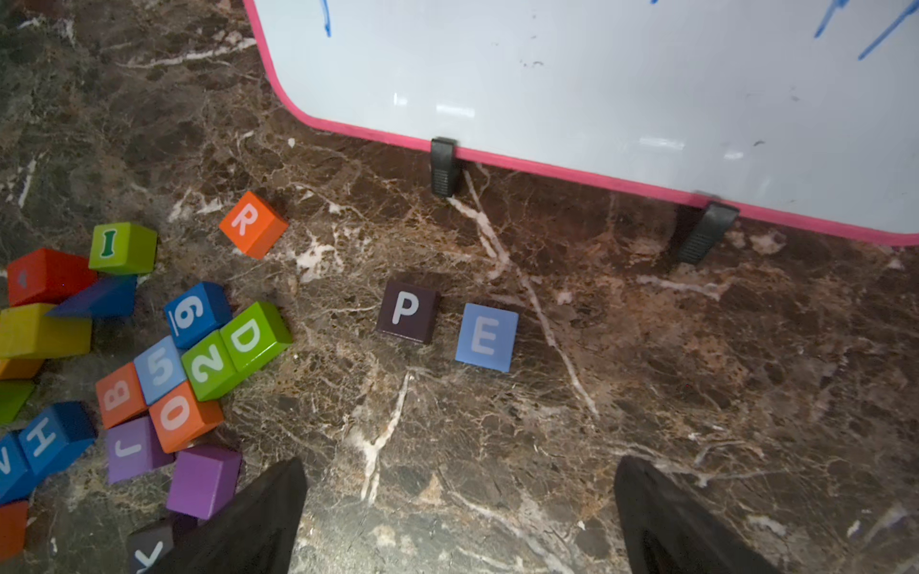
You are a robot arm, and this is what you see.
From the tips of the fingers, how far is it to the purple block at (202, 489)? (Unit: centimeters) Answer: 17.7 centimetres
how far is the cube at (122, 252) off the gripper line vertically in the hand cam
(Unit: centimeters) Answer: 1.6 centimetres up
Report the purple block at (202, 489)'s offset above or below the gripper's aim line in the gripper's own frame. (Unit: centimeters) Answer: 8.6 centimetres down
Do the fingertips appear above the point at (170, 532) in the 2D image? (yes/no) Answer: yes
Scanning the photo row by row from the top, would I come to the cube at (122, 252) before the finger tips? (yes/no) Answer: yes
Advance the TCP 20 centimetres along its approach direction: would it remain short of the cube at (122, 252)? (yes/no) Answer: no
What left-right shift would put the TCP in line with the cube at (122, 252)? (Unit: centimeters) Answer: 22.2 centimetres left
